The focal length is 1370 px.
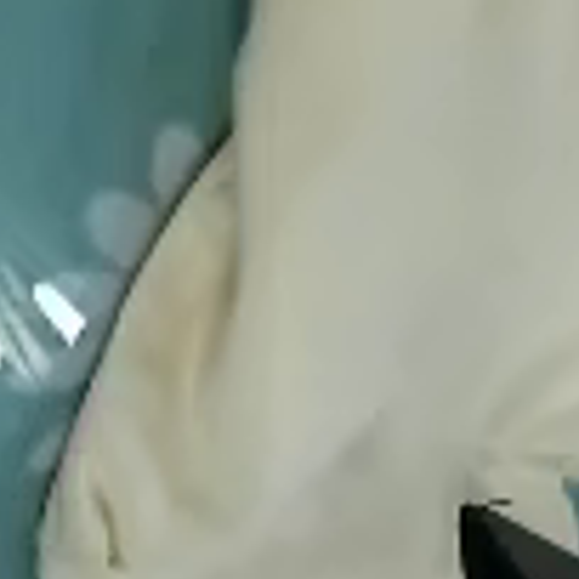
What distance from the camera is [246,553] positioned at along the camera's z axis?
15.03 inches

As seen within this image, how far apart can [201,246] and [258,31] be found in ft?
0.17

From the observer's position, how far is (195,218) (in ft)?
1.00

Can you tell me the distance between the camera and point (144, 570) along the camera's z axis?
35.4cm

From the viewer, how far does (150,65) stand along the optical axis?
279 mm

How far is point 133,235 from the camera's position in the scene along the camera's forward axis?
0.30 metres

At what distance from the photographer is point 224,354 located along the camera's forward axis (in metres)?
0.33

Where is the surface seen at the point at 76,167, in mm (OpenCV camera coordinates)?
(-43, -25, 277)

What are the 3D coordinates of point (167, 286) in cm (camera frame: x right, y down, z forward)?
(-2.8, -0.1, 30.9)

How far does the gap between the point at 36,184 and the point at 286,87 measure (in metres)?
0.06

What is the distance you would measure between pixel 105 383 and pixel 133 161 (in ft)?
0.18

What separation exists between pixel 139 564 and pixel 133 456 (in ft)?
0.13

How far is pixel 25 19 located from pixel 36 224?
0.04m

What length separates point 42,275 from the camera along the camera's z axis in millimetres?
284

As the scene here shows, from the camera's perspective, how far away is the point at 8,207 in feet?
0.89

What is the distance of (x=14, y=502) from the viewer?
1.026 feet

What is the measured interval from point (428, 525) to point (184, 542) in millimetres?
115

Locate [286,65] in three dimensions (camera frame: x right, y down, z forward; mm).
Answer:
(-1, -48, 294)
